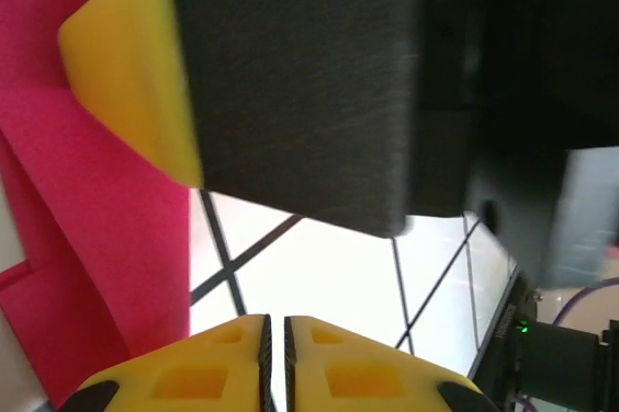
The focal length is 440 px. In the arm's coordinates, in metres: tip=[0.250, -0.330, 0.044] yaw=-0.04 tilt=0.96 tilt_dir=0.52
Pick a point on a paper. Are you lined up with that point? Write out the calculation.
Paper: at (97, 297)
Where the gripper would land if it went straight down: (179, 303)
Offset right in the image ≈ -0.023 m
Offset up in the image ≈ 0.006 m
Image right, in the arm's axes = (cos(yaw), sin(yaw)) = (cos(-0.04), sin(-0.04)) = (0.999, -0.040)
Image up, in the arm's axes = (-sin(yaw), cos(yaw)) = (0.040, 0.999)
Move = offset right × image right + offset up × image up = -0.023 × (0.999, -0.040) + 0.006 × (0.040, 0.999) = (-0.023, 0.007) m
Target = tip + move = (0.250, -0.330) + (-0.023, 0.007) = (0.227, -0.323) m
Distance to move = √((-0.023)² + 0.007²) = 0.024 m
Lined up (within 0.02 m)? 0.024 ≥ 0.02, so no
